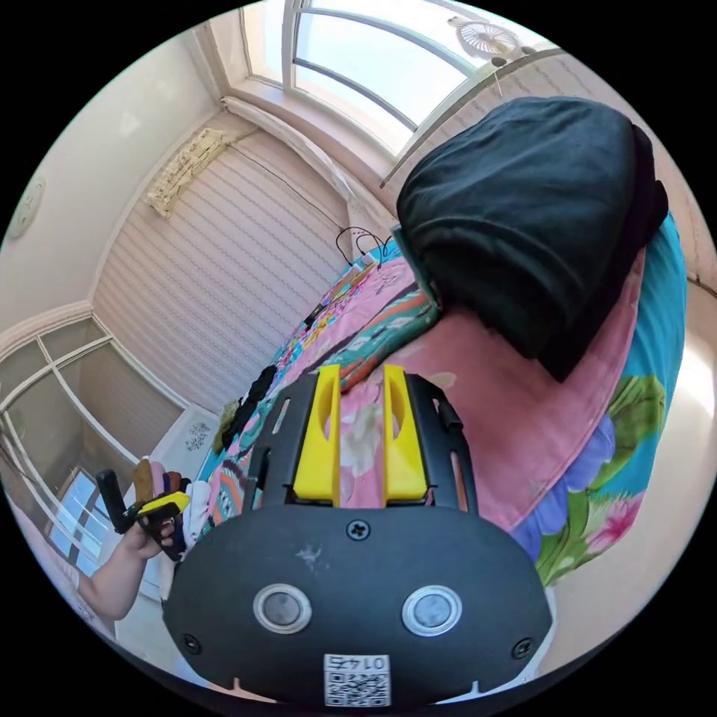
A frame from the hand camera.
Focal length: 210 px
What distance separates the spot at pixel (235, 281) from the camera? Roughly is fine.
167 cm.

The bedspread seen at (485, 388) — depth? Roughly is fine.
16 cm.

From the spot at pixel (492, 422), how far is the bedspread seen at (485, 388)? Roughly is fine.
3 cm.

